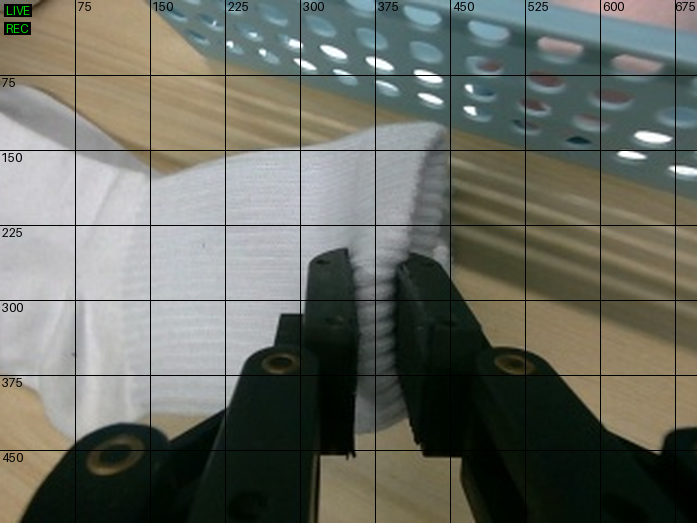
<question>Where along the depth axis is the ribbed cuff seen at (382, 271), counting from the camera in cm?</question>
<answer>Depth: 11.0 cm.</answer>
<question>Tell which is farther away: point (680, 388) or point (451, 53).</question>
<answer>Point (680, 388) is further.</answer>
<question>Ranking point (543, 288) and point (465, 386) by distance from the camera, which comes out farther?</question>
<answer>That would be point (543, 288).</answer>
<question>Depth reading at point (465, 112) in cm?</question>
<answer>I'd estimate 15.2 cm.</answer>
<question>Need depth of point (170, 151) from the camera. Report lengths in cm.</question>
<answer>Looks like 19.5 cm.</answer>
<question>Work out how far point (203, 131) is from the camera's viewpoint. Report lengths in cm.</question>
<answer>About 19.3 cm.</answer>
